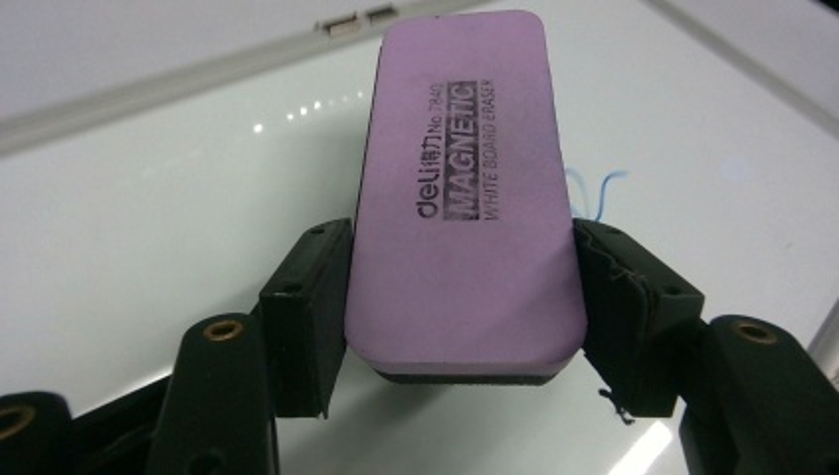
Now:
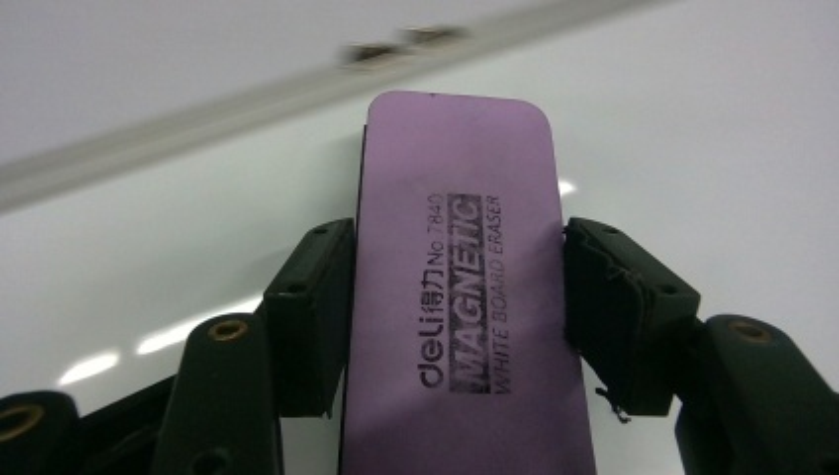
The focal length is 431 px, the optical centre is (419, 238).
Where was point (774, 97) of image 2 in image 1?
[608, 44]
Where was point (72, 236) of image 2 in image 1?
[150, 145]
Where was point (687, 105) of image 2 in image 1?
[559, 49]
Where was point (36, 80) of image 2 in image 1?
[68, 50]
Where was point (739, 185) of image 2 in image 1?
[598, 91]
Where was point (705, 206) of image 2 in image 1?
[581, 103]
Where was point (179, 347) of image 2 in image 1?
[258, 205]
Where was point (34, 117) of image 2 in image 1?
[77, 76]
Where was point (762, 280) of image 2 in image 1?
[621, 139]
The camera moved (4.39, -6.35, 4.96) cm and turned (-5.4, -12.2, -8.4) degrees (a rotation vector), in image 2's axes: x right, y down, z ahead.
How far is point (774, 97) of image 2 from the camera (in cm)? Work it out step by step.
Match in image 1: (608, 44)
Lens distortion: small
Corrected for the turn = (608, 44) rotated by (5.4, 12.2, 8.4) degrees = (781, 4)
Shift in y = 4 - 97 = -93 px
Pixels from centre = 4 - 238 = -234 px
Depth = (focal length · move down - pixels from centre · move ahead) / shift = (431 · (-6.35) - (-234) · 4.96) / (-93) = (-2736.85 - (-1160.64)) / (-93) = -1576.21 / (-93) = 16.9 cm
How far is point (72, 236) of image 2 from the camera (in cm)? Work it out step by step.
Match in image 1: (150, 145)
Lens distortion: small
Corrected for the turn = (150, 145) rotated by (5.4, 12.2, 8.4) degrees = (276, 83)
Shift in x = 276 - 72 = 204 px
Pixels from centre = 276 - 419 = -143 px
Depth = (focal length · move right - pixels from centre · move ahead) / shift = (431 · 4.39 - (-143) · 4.96) / 204 = (1892.09 - (-709.28)) / 204 = 2601.37 / 204 = 12.8 cm
